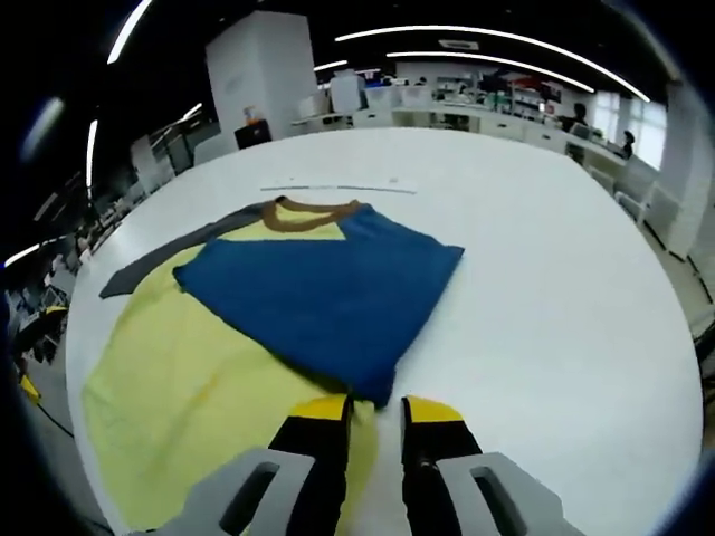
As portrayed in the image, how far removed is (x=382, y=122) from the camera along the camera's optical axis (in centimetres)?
177.6

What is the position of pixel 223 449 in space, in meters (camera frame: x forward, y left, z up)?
(0.100, 0.090, -0.099)

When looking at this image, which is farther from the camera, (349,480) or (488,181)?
(488,181)

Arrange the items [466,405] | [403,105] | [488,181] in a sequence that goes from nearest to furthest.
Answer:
[466,405] < [488,181] < [403,105]

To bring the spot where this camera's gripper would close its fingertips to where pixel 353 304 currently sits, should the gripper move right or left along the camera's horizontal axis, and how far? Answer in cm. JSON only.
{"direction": "left", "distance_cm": 2.3}

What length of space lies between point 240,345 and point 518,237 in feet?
0.900

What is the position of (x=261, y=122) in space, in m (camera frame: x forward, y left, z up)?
(1.933, 1.194, 1.826)

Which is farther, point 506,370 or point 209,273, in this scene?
point 209,273

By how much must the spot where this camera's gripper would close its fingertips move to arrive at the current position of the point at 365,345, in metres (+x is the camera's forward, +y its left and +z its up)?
(0.009, 0.014, 0.021)

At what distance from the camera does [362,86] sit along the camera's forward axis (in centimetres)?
169.1

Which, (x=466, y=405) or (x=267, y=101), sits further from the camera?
(x=267, y=101)

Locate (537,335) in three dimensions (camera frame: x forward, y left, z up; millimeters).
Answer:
(134, -117, -33)

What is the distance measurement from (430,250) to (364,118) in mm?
2220

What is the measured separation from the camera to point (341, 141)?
611 millimetres

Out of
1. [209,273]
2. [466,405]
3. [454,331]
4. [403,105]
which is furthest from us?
[403,105]

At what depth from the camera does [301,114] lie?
1.969 metres

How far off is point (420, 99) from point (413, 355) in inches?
90.96

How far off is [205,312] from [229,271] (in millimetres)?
51

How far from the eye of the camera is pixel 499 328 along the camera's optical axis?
0.144 meters

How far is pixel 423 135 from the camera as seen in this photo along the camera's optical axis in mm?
583

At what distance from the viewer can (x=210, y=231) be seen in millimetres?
287

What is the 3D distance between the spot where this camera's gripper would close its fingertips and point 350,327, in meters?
0.044

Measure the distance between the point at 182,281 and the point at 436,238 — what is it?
0.281 m

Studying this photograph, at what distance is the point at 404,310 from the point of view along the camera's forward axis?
0.500ft

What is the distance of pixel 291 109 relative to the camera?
6.977ft

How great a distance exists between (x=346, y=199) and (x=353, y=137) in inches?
19.09

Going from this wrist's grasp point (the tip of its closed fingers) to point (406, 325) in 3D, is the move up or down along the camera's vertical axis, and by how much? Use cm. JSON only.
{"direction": "up", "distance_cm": 3.2}
